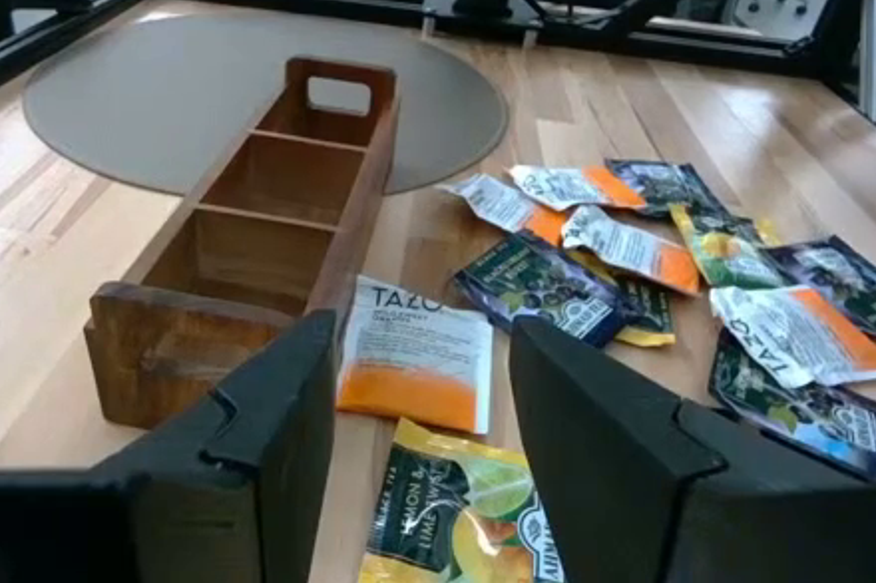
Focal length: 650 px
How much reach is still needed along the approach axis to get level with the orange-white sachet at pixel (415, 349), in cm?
16.9 centimeters forward.
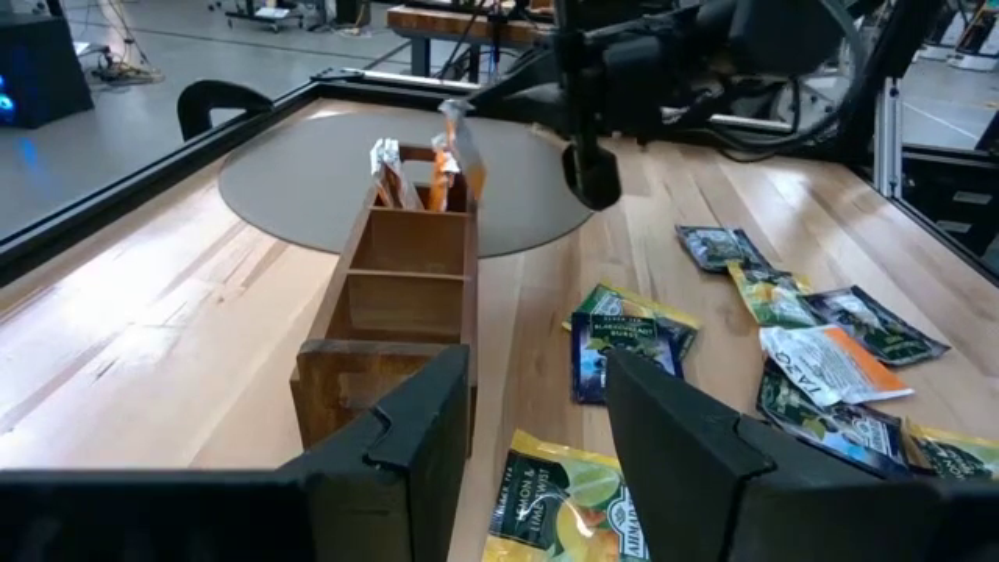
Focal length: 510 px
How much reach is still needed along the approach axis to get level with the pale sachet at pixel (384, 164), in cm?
26.9 centimeters forward.
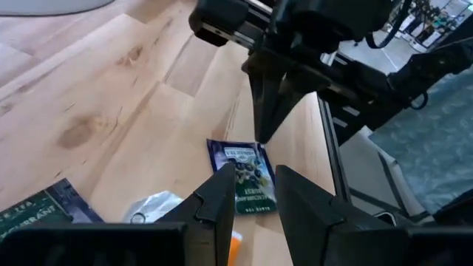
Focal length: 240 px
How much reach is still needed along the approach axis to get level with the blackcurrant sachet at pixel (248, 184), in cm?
9.1 centimeters forward.
